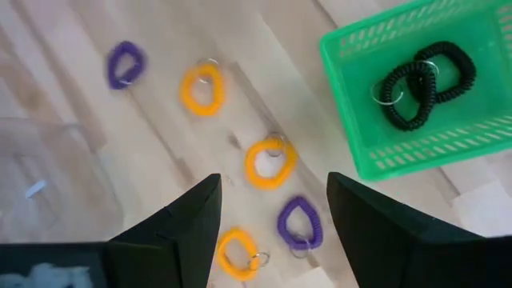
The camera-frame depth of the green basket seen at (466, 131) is 8.2 inches.
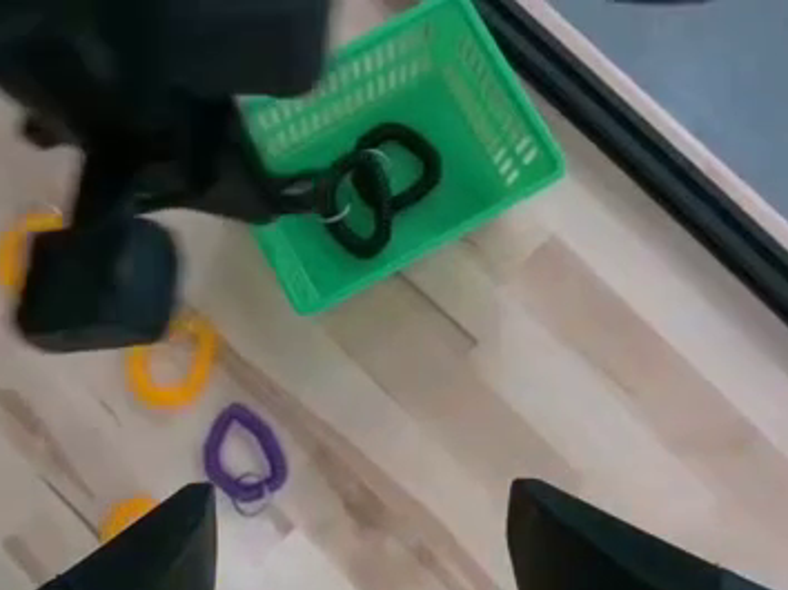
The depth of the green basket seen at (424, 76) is 16.3 inches.
